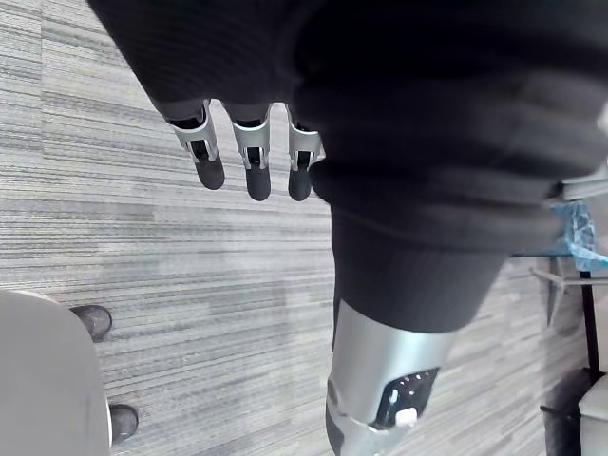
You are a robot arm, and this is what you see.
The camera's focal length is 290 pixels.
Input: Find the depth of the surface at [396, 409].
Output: Around 3.2 inches.
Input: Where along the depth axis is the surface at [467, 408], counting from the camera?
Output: Around 41.6 inches.
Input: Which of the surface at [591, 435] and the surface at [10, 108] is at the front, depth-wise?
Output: The surface at [10, 108].
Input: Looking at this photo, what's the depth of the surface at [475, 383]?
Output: Around 43.5 inches.
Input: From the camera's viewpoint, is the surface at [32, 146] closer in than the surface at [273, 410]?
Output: Yes.
